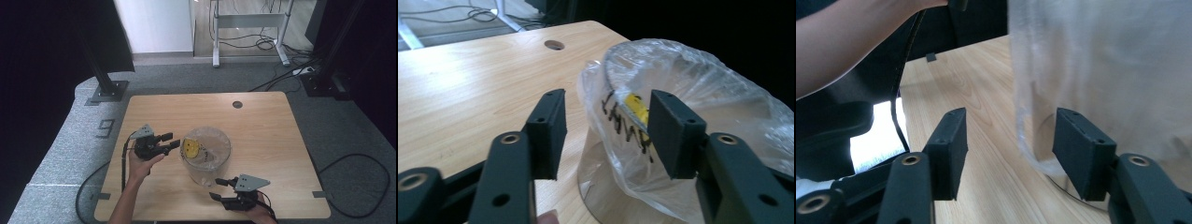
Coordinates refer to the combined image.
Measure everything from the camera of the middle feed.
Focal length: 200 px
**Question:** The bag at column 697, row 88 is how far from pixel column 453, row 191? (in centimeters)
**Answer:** Approximately 20.7 cm.

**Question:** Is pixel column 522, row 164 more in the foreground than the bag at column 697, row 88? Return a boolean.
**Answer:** true

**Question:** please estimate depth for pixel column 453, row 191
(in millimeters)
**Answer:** 66 mm from the camera.

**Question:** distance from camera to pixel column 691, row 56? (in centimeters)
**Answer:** Around 20.4 cm.

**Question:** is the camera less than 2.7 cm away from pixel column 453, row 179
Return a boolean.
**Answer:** false

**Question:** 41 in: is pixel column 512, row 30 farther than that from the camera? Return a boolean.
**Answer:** true

